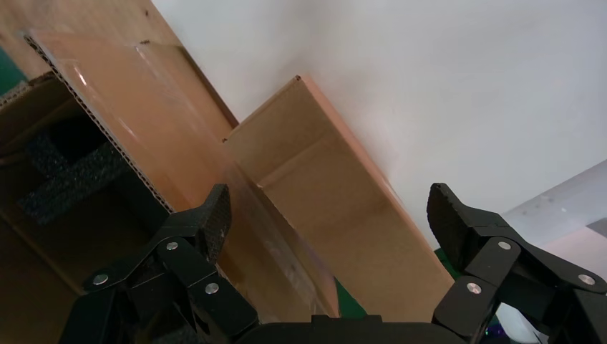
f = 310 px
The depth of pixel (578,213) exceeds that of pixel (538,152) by 40 centimeters.
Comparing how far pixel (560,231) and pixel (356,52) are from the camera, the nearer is pixel (356,52).
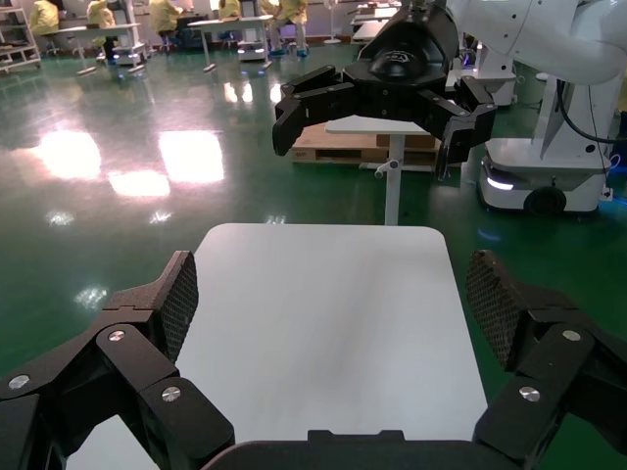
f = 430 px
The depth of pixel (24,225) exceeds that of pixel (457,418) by 169 centimeters.
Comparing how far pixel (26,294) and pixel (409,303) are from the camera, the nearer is pixel (409,303).
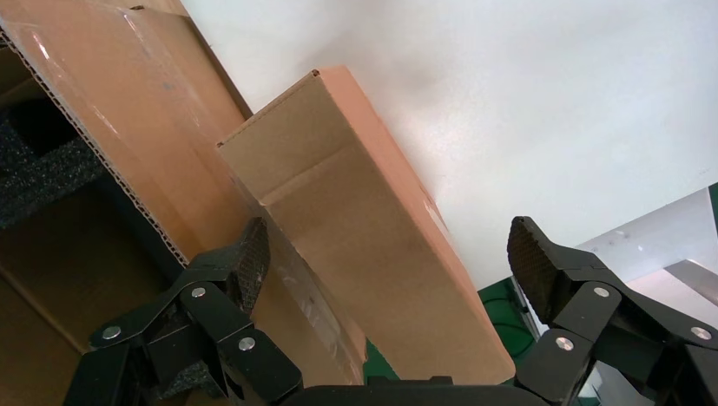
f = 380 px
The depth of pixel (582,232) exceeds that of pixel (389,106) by 7 centimeters.
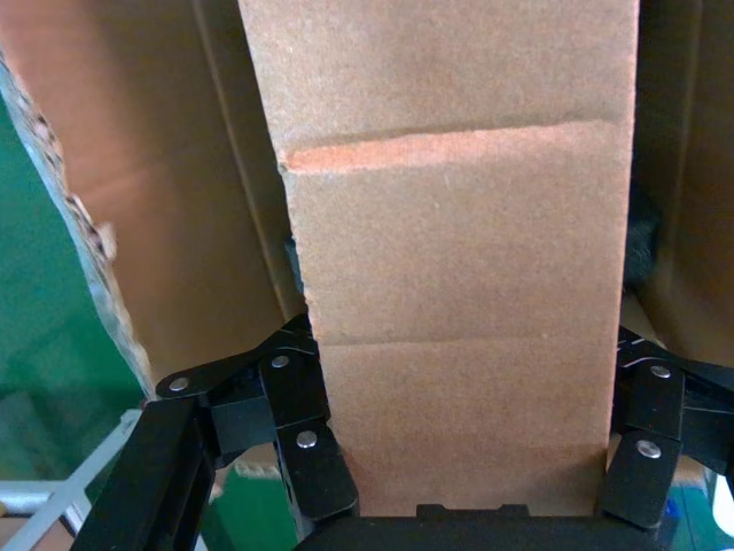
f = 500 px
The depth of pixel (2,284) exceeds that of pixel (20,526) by 22 centimeters.
